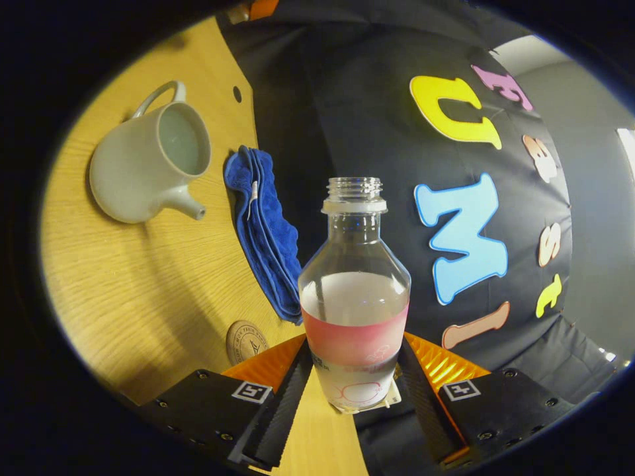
Where in the image can you see a round coaster?
Answer: (246, 342)
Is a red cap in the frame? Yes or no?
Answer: no
